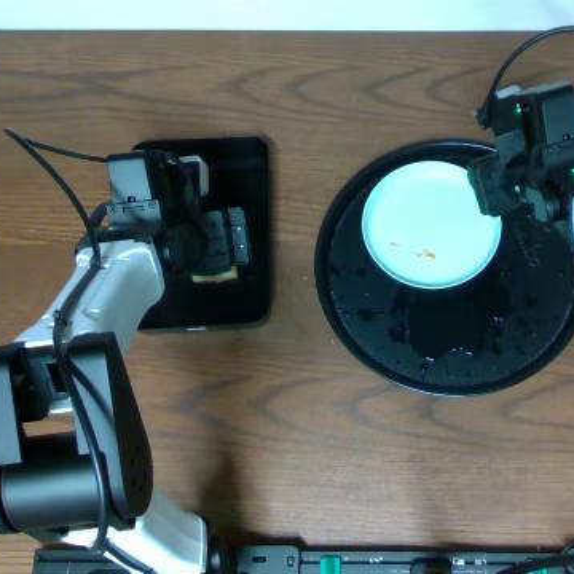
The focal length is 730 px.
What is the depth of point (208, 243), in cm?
83.3
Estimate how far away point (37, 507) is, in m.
0.461
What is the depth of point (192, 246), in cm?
79.3
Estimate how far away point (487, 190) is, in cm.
83.0
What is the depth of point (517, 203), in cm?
84.3
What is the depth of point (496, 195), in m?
0.834
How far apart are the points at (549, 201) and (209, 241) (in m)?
0.387
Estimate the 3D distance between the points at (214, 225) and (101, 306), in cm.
31.2
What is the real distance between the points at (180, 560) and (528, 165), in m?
0.518
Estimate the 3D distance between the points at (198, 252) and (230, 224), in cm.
5.9
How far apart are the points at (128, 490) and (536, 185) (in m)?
0.457
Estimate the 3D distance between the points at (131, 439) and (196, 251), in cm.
35.5
